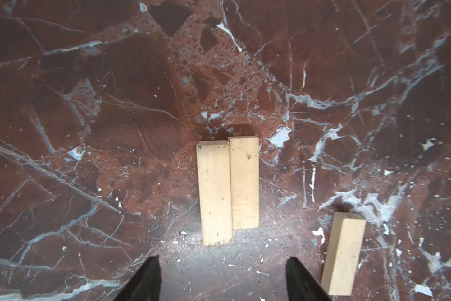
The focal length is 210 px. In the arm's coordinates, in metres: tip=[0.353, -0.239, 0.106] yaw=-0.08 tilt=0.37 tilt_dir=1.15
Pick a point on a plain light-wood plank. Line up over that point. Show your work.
Plain light-wood plank: at (348, 230)
Where the gripper would land: (211, 210)
Gap right in the image ≈ 0.131 m
Gap up in the image ≈ -0.031 m
Image right, in the arm's axes = (cos(yaw), sin(yaw)) = (cos(-0.08), sin(-0.08)) = (0.997, -0.080)
Image up, in the arm's axes = (-sin(yaw), cos(yaw)) = (0.080, 0.997)
Move = gap right * image right + gap up * image up = 0.131 * (0.997, -0.080) + (-0.031) * (0.080, 0.997) = (0.128, -0.041) m
Target = tip + move = (0.353, -0.239) + (0.128, -0.041) = (0.481, -0.280) m
Length of the move = sqrt(0.128^2 + (-0.041)^2) = 0.134 m
Lined up to begin with (within 0.02 m)? 0.134 >= 0.02, so no
